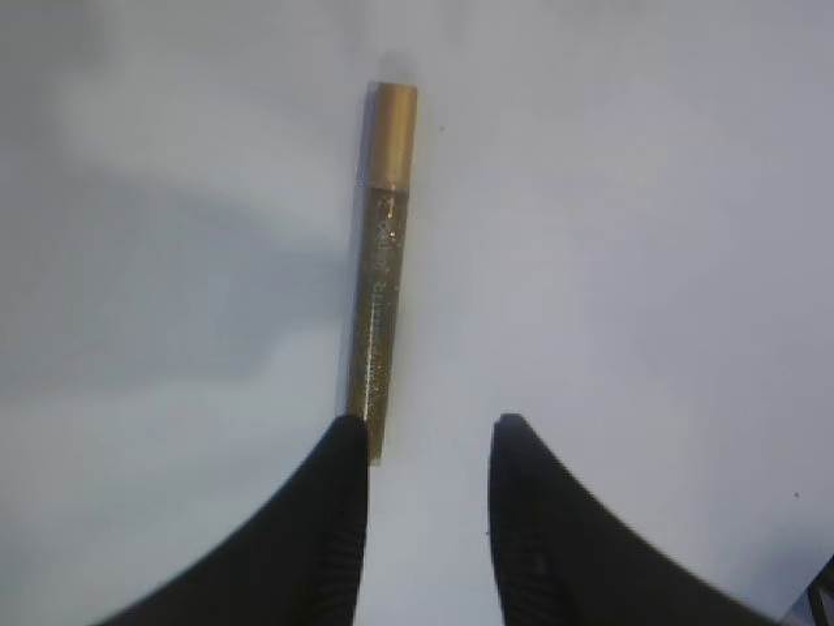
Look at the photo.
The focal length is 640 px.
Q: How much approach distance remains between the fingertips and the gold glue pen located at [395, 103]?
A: about 4.2 inches
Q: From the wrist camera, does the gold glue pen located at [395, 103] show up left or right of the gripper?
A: left
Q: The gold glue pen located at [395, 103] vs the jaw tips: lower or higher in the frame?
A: higher
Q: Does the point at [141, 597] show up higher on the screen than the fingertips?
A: no
